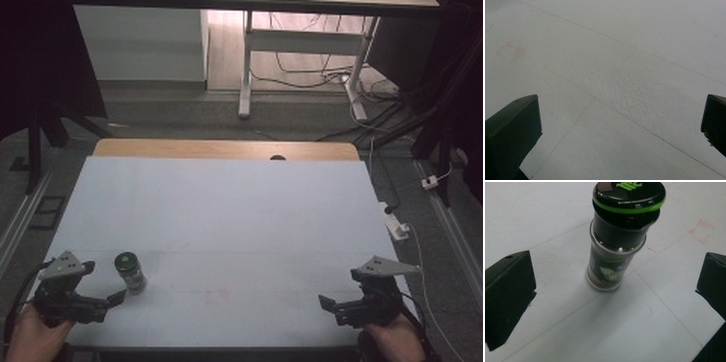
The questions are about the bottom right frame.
Of the small jar at column 617, row 238 and the point at column 600, row 296, which one is farther from the camera?
[A] the point at column 600, row 296
[B] the small jar at column 617, row 238
A
Which is farther out, the point at column 625, row 339 or the point at column 635, row 218?
[A] the point at column 625, row 339
[B] the point at column 635, row 218
A
The point at column 596, row 231 vs the point at column 559, row 213: is the first one farther from the camera?
[A] Yes
[B] No
B
What depth does the camera see the point at column 618, row 252 at?
[A] 52.5 centimetres
[B] 11.3 centimetres
[C] 113.3 centimetres
[D] 24.4 centimetres
B
what's the real distance the small jar at column 617, row 238 to the point at column 635, row 218
[A] 1.8 centimetres
[B] 3.3 centimetres
[C] 5.9 centimetres
A
